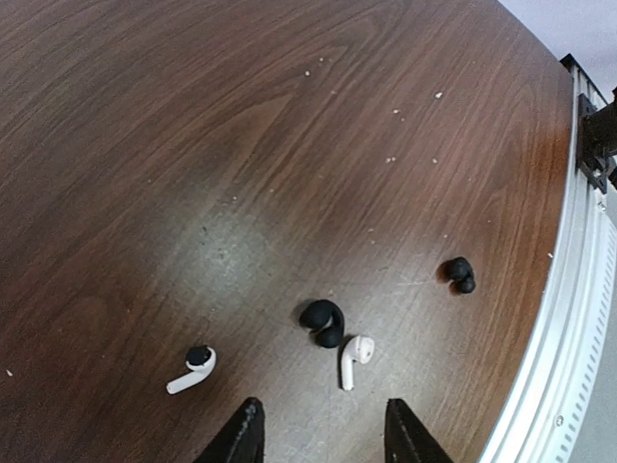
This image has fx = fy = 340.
[request] Give an estimate of the distance between the white stemmed earbud @ (354,358) and the metal rail @ (562,320). (Unit: inches) Tell me briefly.
[reply] About 8.8 inches.
[request] What's the distance from my viewpoint to the metal rail @ (562,320)? (Unit: inches) Answer in a sentence.
[reply] I'd say 9.6 inches.
[request] What distance separates the spot at pixel (232,71) from the spot at pixel (532,358)? (Unit: inches) Answer in a sentence.
[reply] That's roughly 12.9 inches.
